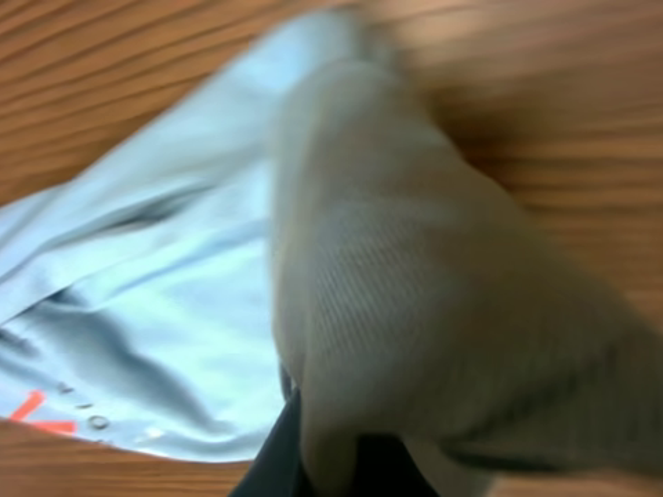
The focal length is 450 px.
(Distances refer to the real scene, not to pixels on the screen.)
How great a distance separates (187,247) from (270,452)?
0.528 ft

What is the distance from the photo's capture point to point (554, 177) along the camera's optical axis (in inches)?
6.56

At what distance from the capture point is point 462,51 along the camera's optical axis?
0.525ft

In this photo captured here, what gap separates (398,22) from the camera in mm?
162

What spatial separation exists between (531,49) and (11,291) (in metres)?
0.272

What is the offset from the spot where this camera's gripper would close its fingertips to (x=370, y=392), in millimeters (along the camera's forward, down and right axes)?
(6, -2, 9)

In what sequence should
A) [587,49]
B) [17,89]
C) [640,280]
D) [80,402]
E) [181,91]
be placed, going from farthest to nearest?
1. [80,402]
2. [17,89]
3. [181,91]
4. [640,280]
5. [587,49]

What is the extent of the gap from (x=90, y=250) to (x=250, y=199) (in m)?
0.090

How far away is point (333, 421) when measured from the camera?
0.246ft

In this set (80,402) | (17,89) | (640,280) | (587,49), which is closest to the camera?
(587,49)

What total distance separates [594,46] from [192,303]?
20.2cm

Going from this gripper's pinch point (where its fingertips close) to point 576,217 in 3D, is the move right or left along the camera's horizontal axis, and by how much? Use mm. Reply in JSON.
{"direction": "right", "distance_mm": 93}

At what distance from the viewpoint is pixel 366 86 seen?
16.6 cm

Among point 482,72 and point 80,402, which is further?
point 80,402

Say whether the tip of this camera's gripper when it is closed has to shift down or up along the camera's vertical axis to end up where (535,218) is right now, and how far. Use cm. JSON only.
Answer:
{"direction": "up", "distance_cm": 4.6}

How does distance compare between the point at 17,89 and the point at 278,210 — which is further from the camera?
the point at 17,89

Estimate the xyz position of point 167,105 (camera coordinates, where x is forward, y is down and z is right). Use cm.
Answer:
(19.9, -6.4, -7.3)

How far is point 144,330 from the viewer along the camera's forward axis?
0.799 ft

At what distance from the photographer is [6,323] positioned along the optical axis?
0.825ft

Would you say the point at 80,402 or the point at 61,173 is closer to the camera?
the point at 61,173

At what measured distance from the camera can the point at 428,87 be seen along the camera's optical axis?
0.167 meters

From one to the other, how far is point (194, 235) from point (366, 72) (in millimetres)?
106

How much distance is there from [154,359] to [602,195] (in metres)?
0.232

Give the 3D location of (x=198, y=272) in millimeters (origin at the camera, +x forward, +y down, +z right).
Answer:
(219, 12, -65)

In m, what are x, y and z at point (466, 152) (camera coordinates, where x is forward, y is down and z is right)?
(0.172, -0.037, 0.052)

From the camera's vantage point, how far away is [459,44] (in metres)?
0.159

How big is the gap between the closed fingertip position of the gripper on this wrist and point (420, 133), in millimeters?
107
